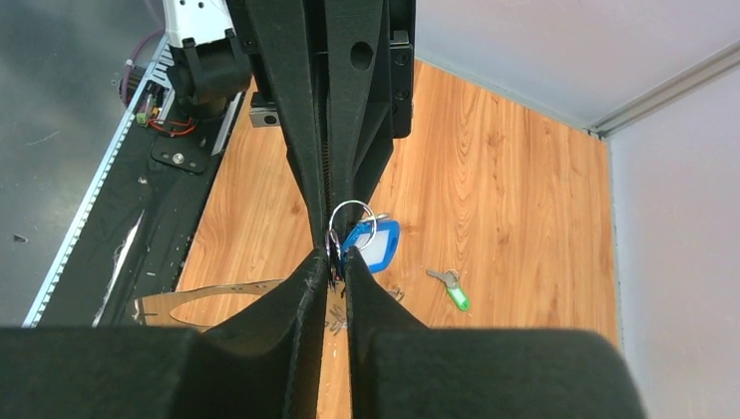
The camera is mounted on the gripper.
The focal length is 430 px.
Operator: What's the depth of the spot at pixel (352,25) in this frame? [centimetres]
Robot: 14.4
Operator: How far away does the spot at pixel (543,169) sit from the point where this was shot? [centimetres]
Robot: 80.9
Operator: I need to know if the spot at pixel (327,370) is closer than 40cm to the camera. Answer yes or no.
Robot: No
